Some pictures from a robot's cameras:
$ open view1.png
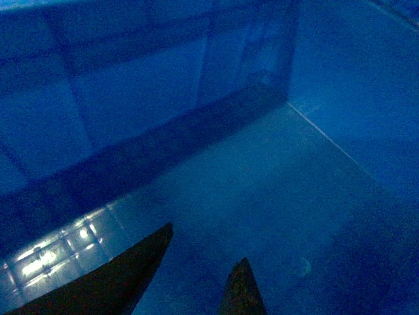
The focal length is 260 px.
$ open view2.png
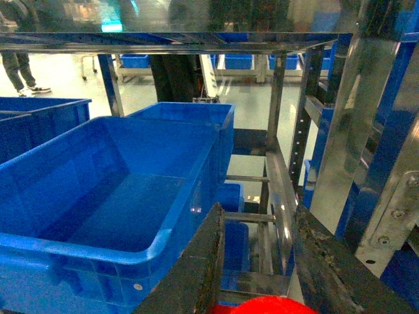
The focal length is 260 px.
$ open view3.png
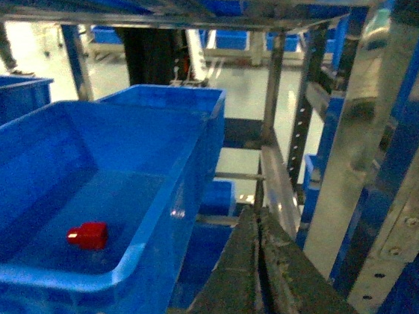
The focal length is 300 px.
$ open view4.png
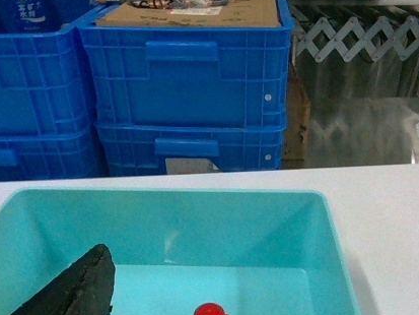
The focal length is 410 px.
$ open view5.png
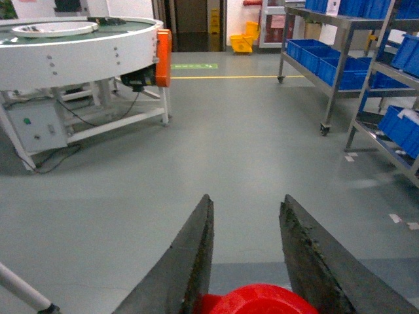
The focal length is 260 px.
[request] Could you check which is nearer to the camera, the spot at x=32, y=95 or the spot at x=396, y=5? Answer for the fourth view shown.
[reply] The spot at x=32, y=95
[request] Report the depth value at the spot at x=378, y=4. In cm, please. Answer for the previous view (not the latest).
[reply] 149.7 centimeters
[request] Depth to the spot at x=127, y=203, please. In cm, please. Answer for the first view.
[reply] 25.9 centimeters
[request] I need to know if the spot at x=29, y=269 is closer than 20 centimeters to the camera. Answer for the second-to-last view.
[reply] No
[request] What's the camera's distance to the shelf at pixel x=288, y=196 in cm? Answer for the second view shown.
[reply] 67.0 centimeters
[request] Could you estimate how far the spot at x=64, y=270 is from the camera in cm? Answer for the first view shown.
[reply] 21.2 centimeters
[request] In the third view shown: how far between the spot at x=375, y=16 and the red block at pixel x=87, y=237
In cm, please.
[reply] 46.9 centimeters
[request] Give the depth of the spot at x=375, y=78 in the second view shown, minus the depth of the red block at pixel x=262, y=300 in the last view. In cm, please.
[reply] 15.8 centimeters
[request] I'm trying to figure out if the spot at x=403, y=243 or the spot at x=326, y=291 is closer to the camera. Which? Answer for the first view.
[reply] The spot at x=326, y=291
